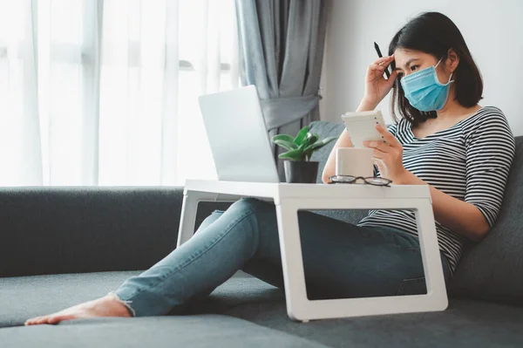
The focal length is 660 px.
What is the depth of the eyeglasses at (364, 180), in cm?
128.4
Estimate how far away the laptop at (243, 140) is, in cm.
144.7
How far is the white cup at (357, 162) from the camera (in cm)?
130.9
